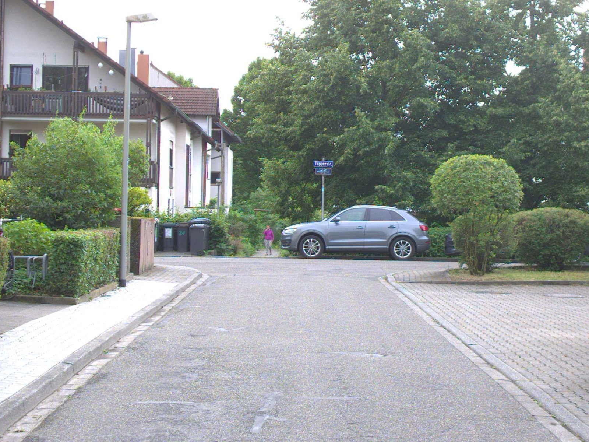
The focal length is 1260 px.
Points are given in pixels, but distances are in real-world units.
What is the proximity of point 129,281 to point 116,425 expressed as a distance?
12.6 m

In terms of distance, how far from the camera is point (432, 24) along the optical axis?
40.8 meters

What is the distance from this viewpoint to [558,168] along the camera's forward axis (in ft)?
132

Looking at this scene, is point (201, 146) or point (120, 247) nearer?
point (120, 247)

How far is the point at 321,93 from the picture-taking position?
128 feet

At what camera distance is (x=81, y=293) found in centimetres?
1721

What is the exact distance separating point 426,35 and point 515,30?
3.57 metres

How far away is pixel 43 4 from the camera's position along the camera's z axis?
52.0 m

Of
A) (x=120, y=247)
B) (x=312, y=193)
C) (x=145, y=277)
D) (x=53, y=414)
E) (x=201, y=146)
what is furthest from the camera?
(x=201, y=146)

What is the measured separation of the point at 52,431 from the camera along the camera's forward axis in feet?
28.1

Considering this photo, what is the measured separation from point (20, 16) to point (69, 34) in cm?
222

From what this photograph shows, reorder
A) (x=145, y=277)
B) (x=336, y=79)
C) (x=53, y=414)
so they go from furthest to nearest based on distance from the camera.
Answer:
(x=336, y=79) → (x=145, y=277) → (x=53, y=414)

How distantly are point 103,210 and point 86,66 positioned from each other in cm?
3284

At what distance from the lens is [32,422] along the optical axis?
29.4 feet

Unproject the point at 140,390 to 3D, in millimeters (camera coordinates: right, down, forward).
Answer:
(-1236, 1357, 10144)

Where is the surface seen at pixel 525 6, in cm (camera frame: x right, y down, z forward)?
(756, -696, 4117)

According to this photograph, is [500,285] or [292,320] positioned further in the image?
[500,285]

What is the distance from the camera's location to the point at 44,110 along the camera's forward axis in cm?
5343

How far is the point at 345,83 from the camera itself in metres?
38.8

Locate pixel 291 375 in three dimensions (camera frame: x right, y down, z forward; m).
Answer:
(-0.03, 1.33, 10.92)

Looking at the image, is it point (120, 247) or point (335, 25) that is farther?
point (335, 25)

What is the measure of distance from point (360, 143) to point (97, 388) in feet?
95.0

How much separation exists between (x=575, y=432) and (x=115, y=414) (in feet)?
10.7
